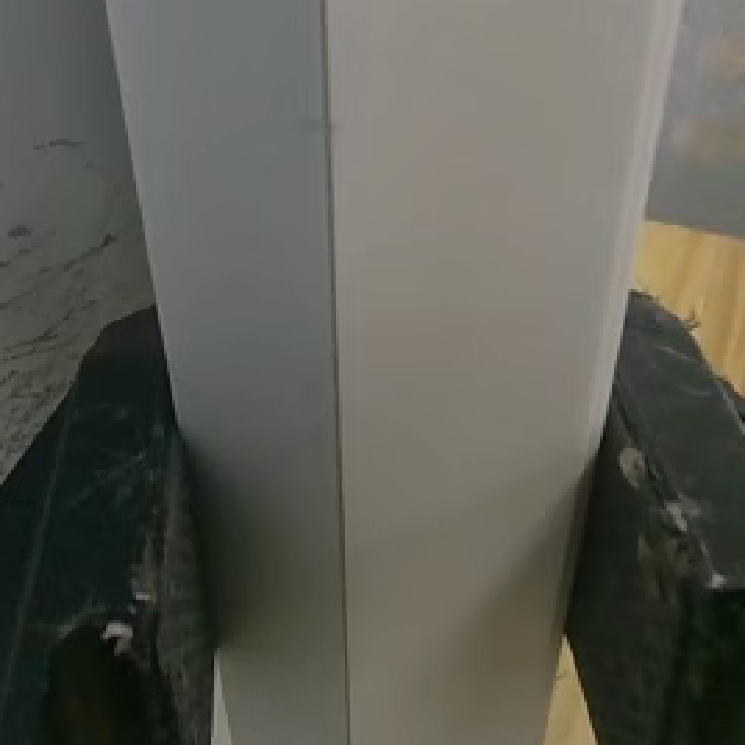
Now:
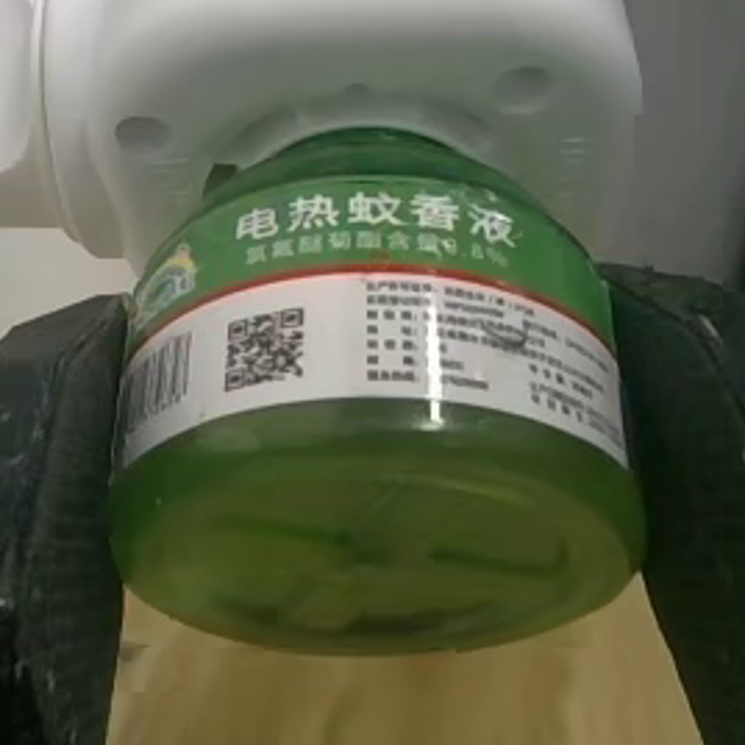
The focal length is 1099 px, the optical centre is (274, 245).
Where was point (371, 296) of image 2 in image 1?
out of view
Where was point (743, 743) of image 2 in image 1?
on the gripper
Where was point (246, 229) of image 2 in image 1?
out of view
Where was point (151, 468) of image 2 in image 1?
on the gripper
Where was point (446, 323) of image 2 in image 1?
out of view
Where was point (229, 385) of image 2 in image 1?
moved
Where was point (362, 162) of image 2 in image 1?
out of view
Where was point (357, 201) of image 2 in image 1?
out of view
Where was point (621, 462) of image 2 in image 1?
on the gripper
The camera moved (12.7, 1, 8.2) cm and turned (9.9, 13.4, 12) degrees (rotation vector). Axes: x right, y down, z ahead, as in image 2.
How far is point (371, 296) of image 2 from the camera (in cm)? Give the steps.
Same point in image 1: out of view, so can't triangulate
Depth by eye ≈ 7.4 cm
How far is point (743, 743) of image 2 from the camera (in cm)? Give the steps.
Same point in image 1: it moves with the camera, so can't triangulate
Depth by eye ≈ 7.1 cm
